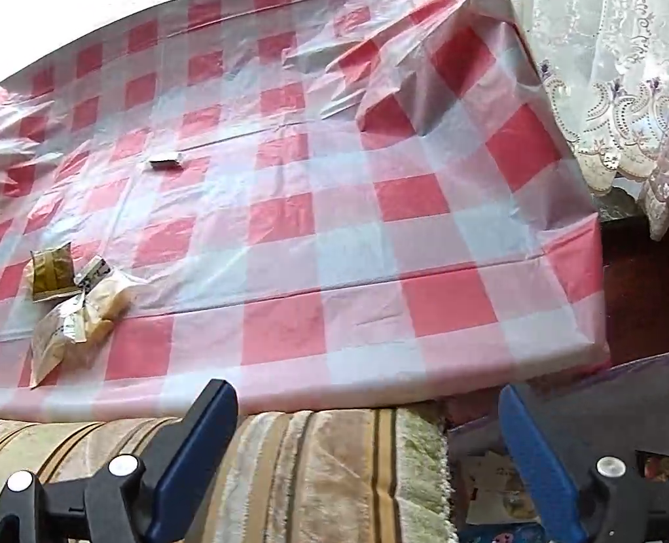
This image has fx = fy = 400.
Compare the depth of point (474,15) and point (612,84); which is closer to the camera?
(A) point (474,15)
(B) point (612,84)

(A) point (474,15)

which of point (227,80) and point (664,287) does the camera see from farther away
(A) point (664,287)
(B) point (227,80)

(A) point (664,287)

depth of point (213,157)
(A) 406 centimetres
(B) 43 centimetres
(C) 91 centimetres
(D) 192 centimetres

(B) 43 centimetres

Which object has the greater depth, point (497,321) or point (247,269)?
(A) point (497,321)
(B) point (247,269)

(B) point (247,269)

